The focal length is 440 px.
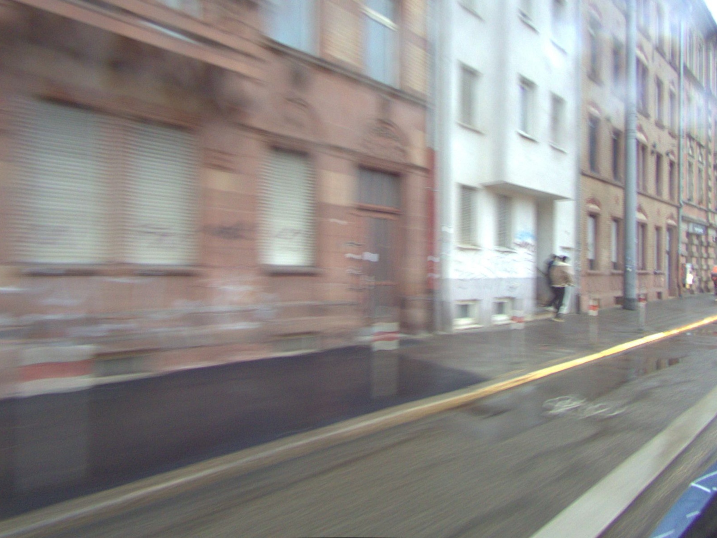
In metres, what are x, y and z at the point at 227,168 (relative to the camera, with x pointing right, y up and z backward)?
(-1.95, 1.44, -6.57)

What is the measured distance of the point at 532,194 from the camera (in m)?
12.7

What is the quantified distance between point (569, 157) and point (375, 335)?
26.5 feet

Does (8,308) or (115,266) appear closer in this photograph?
(8,308)

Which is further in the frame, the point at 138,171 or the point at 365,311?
the point at 365,311

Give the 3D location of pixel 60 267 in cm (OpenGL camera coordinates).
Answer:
(-354, 1, -521)

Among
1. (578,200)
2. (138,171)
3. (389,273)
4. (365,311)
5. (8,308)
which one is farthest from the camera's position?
(578,200)

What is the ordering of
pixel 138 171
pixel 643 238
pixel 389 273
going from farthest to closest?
pixel 643 238, pixel 389 273, pixel 138 171

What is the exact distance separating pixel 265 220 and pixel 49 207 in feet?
9.43

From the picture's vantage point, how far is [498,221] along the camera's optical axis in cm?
1184

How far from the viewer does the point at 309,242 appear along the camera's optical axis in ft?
25.9

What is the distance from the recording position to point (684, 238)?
22.9 meters

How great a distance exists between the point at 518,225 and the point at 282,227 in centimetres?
729

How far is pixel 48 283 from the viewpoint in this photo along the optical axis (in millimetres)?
5145

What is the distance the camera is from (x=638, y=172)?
18963mm

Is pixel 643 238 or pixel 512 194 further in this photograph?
pixel 643 238

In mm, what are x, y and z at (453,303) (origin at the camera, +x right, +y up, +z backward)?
(2178, -760, -10275)

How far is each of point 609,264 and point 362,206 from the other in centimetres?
1204

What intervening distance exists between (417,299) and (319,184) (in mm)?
3226

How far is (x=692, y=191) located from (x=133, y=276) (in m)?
29.1

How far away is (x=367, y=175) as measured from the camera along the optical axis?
8875 millimetres

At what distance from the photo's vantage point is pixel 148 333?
5.76m

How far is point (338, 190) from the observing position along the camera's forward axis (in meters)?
7.99
